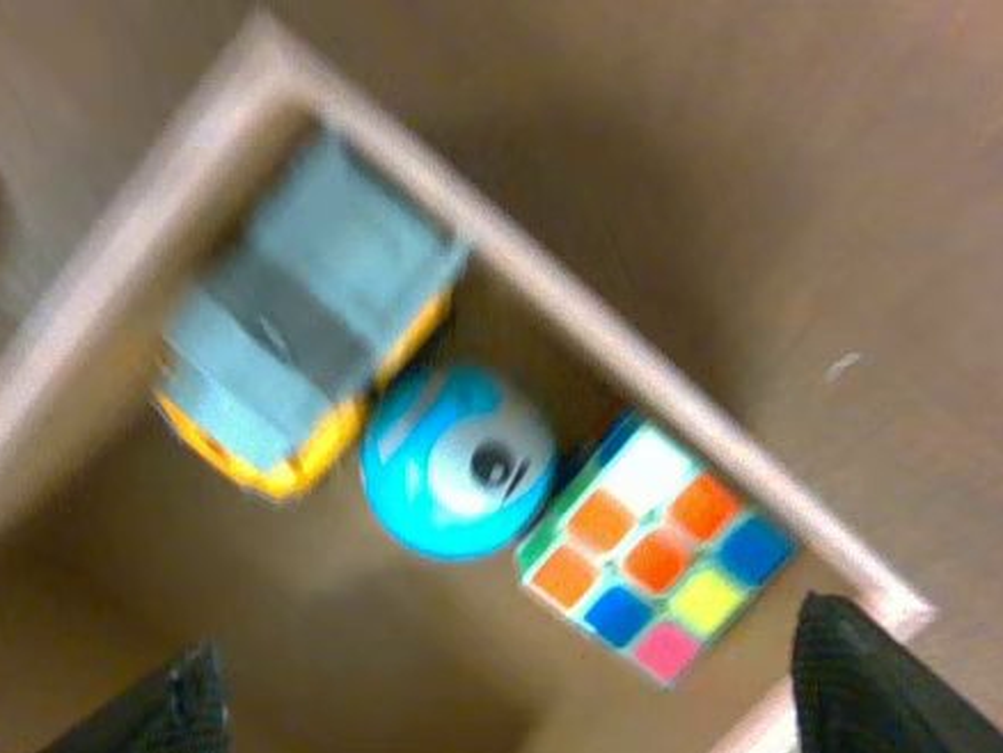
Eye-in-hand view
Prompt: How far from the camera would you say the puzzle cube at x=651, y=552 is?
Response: Approx. 21.3 cm.

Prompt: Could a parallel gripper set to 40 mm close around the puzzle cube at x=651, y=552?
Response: No.

